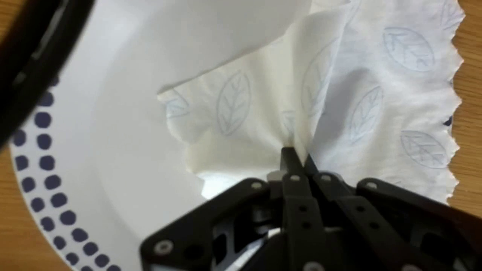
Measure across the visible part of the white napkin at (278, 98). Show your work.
True size ≈ 19.5 cm
Endpoints: (158, 96), (459, 101)
Size in pixels = √((459 − 158)² + (101 − 96)²) = 301 px
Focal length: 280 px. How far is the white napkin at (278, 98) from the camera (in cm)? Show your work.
Depth = focal length × true size ÷ size in pixels = 280 × 19.5 ÷ 301 = 18.1 cm
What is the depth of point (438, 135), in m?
0.186
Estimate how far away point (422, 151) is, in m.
0.187
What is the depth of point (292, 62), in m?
0.153
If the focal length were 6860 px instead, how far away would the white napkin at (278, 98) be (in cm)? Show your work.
Depth = focal length × true size ÷ size in pixels = 6860 × 19.5 ÷ 301 = 444.4 cm
